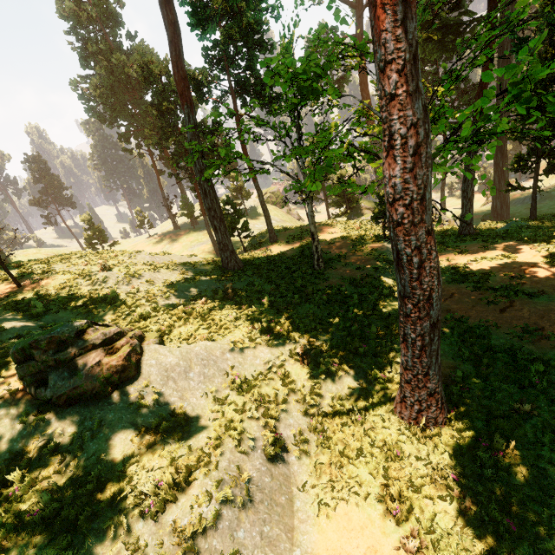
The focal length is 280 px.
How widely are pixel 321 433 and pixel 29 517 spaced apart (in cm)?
669

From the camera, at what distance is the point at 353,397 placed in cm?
887

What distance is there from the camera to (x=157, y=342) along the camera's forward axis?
9352 millimetres

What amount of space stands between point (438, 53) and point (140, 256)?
40.1 meters

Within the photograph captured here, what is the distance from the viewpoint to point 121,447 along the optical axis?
6.66 metres

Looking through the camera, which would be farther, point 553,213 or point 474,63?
point 553,213

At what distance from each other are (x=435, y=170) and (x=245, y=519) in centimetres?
799

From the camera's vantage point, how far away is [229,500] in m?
5.84

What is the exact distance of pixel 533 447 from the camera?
21.2ft

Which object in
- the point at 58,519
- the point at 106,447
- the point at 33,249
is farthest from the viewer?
the point at 33,249

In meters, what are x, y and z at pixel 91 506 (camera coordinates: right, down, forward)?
(-3.79, 4.68, 5.66)

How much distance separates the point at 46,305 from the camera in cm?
1146

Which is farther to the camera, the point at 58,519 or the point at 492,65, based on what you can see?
the point at 492,65

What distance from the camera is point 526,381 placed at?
7.68 metres

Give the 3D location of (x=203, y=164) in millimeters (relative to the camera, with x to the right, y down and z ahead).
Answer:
(-4129, -6302, 15453)

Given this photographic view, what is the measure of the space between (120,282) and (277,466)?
11.3m

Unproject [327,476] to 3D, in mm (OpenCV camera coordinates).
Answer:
(1274, 5085, 7090)

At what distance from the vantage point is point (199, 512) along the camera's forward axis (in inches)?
218

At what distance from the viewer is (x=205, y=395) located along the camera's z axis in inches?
328

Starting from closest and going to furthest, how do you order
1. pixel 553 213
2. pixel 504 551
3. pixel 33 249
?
pixel 504 551
pixel 553 213
pixel 33 249

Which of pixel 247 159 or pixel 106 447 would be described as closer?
pixel 106 447

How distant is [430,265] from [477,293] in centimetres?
894

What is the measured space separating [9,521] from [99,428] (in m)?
1.97
